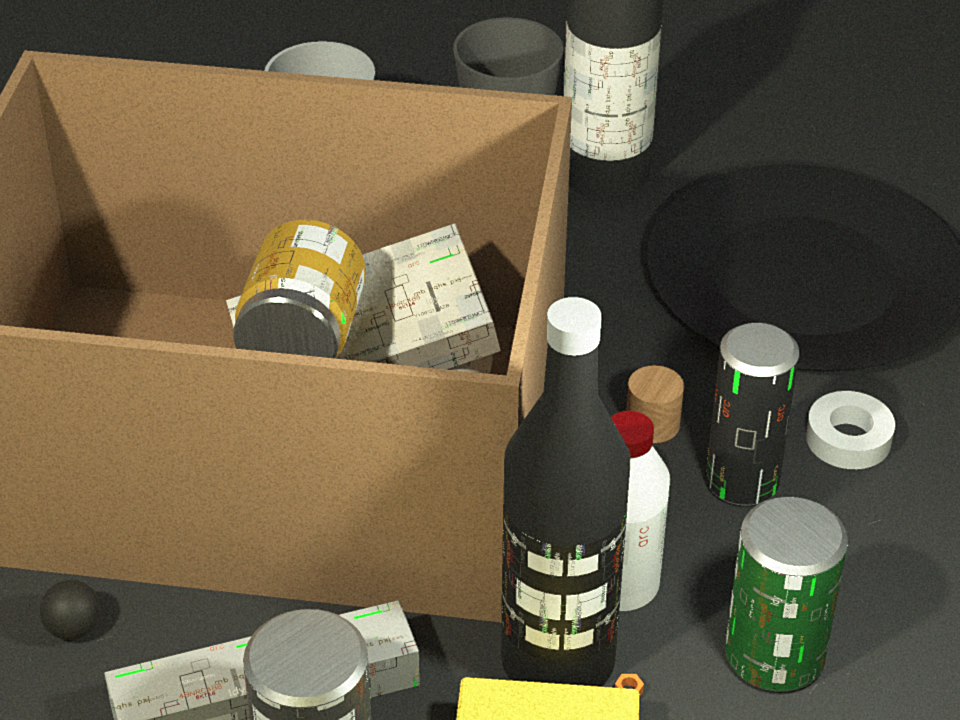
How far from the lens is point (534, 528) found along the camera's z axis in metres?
1.20

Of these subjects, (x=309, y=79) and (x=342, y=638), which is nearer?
(x=342, y=638)

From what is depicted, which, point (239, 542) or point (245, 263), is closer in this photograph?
point (239, 542)

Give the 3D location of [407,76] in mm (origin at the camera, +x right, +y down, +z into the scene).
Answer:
(-66, -257, 1820)

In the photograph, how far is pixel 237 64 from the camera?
6.013 ft

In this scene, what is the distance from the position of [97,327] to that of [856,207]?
627mm

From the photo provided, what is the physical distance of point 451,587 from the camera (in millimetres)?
1335

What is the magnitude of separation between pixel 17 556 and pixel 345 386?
1.002 feet

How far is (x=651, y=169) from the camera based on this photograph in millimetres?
1719

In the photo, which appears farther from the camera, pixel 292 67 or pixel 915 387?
pixel 292 67

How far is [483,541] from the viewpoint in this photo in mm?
1299

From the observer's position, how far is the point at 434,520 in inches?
50.88

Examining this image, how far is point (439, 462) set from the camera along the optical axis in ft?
4.12

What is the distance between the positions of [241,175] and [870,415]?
0.50m

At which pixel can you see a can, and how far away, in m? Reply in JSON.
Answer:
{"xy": [751, 413], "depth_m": 1.364}

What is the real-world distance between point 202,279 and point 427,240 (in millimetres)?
223

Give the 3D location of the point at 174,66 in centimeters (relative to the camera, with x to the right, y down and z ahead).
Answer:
(-22.0, -21.1, 144.6)

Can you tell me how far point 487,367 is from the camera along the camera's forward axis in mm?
1468
